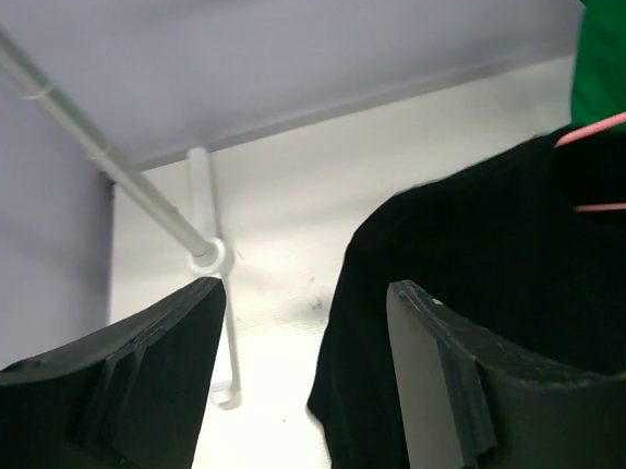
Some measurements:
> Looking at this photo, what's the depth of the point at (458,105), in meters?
Approx. 0.621 meters
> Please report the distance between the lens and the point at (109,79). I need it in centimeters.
Approx. 58.1 centimeters
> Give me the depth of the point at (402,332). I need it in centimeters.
Approx. 12.5 centimeters
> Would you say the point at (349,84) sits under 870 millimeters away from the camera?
Yes
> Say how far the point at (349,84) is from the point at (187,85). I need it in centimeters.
Approx. 24.1 centimeters
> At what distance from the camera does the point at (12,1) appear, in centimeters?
Approx. 47.8 centimeters
